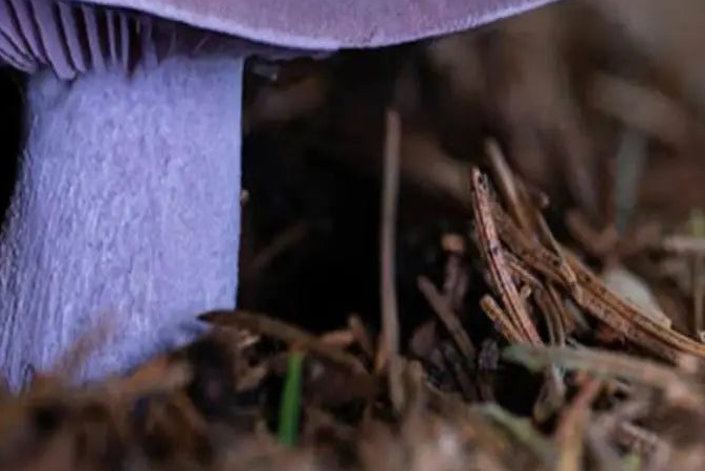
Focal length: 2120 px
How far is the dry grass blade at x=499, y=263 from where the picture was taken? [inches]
8.3 inches
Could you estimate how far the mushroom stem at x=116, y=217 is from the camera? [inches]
8.0 inches
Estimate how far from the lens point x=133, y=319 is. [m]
0.200 meters
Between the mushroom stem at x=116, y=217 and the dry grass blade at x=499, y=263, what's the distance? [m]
0.038 meters
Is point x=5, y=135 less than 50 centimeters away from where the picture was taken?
Yes
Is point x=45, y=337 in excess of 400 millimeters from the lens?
No
